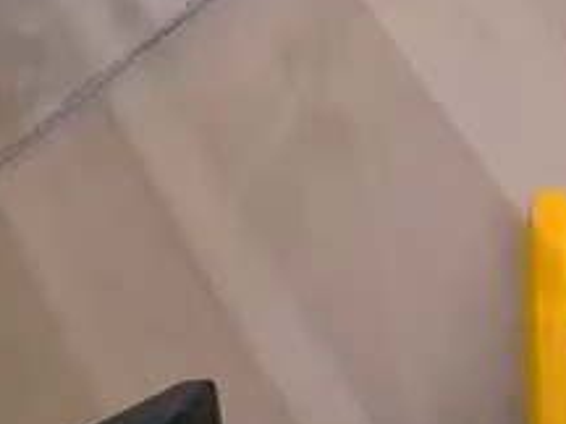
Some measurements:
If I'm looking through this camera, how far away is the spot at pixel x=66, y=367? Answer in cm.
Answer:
19
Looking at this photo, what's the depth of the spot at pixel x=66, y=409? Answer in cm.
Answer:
19
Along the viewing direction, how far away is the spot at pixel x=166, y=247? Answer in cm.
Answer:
19
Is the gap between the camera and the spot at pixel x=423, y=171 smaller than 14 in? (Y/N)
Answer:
Y.
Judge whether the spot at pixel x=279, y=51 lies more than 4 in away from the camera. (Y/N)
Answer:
Y.
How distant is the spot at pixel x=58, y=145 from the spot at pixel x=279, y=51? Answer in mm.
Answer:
55
